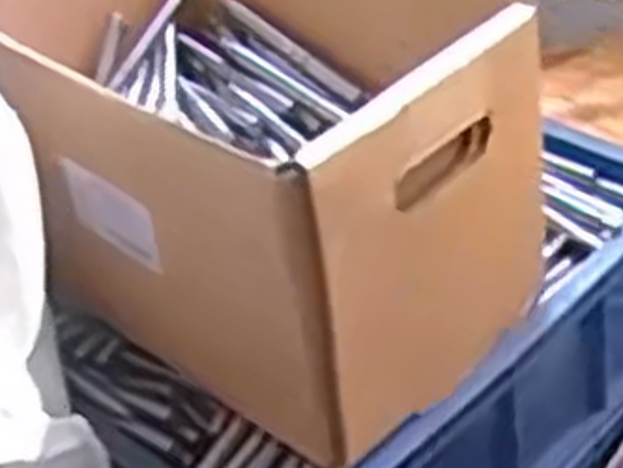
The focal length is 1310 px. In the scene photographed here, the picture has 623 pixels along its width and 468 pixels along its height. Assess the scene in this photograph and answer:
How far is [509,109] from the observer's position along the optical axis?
2.217 ft

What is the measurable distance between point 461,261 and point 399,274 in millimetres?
54

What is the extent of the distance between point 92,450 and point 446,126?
25.5cm

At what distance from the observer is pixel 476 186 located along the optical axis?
2.226 ft

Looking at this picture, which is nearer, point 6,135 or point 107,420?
point 6,135

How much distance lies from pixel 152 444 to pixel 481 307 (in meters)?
0.200

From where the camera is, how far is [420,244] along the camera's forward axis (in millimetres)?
665

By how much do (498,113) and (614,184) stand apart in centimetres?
22.8

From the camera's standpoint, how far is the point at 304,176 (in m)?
0.582

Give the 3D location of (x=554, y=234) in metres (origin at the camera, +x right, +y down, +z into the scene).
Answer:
(0.154, 0.001, 0.823)

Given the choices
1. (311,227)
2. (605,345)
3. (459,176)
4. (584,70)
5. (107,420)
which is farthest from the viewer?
(584,70)

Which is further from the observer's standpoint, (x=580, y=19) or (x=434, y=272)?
(x=580, y=19)

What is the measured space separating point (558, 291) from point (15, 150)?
331 mm

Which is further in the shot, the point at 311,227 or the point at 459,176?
the point at 459,176

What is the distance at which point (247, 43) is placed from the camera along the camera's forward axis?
0.817 metres

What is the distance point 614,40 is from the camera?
1.156m

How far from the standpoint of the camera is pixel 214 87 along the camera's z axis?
83.6 cm

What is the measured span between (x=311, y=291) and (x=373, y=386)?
8.3cm

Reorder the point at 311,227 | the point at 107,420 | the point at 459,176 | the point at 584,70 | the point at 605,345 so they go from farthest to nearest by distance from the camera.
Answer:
the point at 584,70, the point at 605,345, the point at 107,420, the point at 459,176, the point at 311,227

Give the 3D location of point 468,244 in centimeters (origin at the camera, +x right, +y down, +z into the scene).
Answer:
(8.3, 0.5, 69.3)

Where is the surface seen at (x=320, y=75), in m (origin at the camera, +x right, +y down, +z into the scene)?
(0.006, -0.097, 0.802)

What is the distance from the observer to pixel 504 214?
0.705 meters

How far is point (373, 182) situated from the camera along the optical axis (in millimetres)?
612
